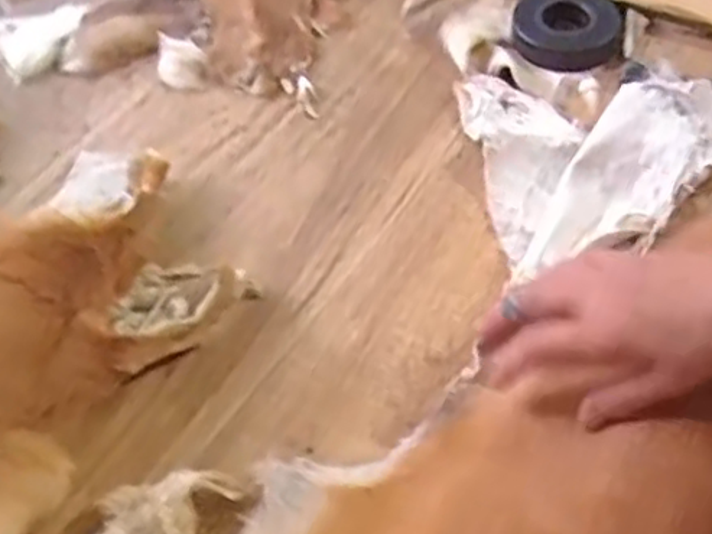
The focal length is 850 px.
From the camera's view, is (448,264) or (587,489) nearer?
(587,489)

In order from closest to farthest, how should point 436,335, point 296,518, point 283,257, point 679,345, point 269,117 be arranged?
point 679,345 → point 296,518 → point 436,335 → point 283,257 → point 269,117

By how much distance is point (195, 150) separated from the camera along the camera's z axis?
669mm

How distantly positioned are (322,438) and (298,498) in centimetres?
5.1

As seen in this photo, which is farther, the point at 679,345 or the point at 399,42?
the point at 399,42

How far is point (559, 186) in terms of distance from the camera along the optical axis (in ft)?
1.92

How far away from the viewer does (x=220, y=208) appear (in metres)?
0.63

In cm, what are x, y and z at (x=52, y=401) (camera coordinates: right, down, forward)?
(-16.9, 7.7, 50.8)

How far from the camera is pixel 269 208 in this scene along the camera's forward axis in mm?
625

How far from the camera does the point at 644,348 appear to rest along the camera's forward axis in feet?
1.39

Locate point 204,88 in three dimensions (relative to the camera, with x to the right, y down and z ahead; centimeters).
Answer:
(-12.0, -14.4, 70.6)

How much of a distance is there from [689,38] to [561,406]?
1.193ft

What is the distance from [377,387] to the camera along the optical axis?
53.1 centimetres

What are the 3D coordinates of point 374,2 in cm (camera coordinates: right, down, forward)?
(1.8, -23.3, 75.1)

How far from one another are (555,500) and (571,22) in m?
0.41

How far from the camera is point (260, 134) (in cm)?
67.2

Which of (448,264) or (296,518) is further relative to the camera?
(448,264)

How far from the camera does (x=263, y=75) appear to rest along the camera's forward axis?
694mm

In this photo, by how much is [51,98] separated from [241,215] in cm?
20.9

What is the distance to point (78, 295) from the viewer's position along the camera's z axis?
51.9cm

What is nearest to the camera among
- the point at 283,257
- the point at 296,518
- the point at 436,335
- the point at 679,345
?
the point at 679,345

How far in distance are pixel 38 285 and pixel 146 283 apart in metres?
0.10

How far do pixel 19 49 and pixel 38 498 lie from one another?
404mm
